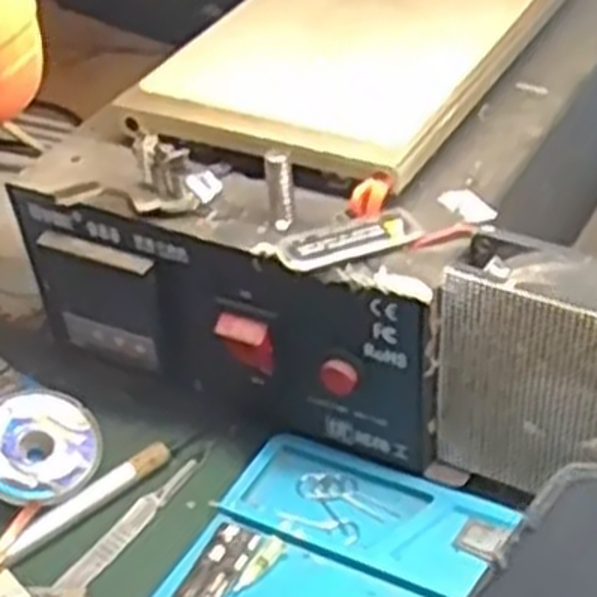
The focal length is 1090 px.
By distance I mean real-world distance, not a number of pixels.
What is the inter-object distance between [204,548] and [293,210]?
0.382ft

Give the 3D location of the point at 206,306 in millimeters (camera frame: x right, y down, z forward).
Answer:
(-32, 3, 379)

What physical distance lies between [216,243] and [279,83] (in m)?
0.076

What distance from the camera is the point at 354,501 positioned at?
37.2 cm

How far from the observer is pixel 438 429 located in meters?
0.361

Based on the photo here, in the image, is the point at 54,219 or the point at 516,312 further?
the point at 54,219

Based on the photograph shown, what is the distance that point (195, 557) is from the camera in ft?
1.183

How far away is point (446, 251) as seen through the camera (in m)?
0.341

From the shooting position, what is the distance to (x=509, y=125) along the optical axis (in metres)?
0.393

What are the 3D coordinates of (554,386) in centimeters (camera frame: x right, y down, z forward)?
(7.7, 2.6, 32.4)

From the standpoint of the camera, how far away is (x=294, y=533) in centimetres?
36.2

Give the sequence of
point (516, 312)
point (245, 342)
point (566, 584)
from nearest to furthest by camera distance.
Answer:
1. point (566, 584)
2. point (516, 312)
3. point (245, 342)

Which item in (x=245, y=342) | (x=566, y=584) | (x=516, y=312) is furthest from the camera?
(x=245, y=342)

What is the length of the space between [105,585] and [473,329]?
0.489 feet

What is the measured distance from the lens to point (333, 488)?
37.7 cm

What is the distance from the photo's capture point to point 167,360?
1.308 ft

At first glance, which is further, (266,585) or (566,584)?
(266,585)

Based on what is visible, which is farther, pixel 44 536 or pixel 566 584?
pixel 44 536

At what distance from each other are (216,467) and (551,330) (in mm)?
140

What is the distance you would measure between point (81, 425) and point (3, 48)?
144 millimetres

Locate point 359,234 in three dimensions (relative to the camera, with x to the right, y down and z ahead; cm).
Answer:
(1.9, -1.9, 33.9)

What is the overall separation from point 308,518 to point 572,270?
0.123 meters

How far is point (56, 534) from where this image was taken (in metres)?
0.373
